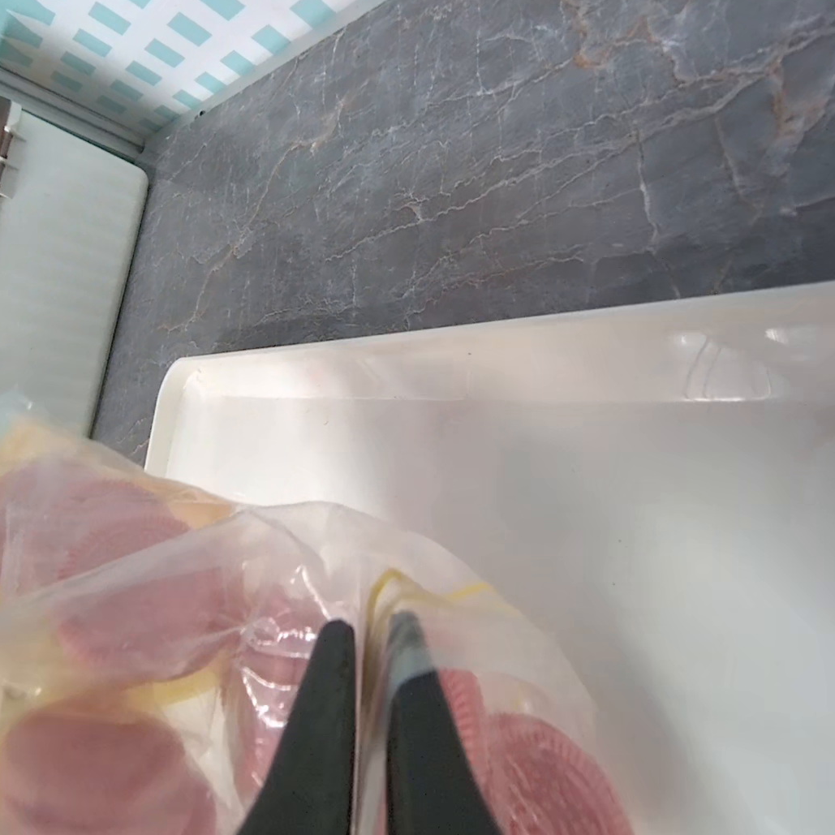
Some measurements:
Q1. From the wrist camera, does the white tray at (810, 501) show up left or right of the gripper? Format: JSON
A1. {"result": "right"}

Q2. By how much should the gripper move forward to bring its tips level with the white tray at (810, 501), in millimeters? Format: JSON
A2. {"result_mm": 34}

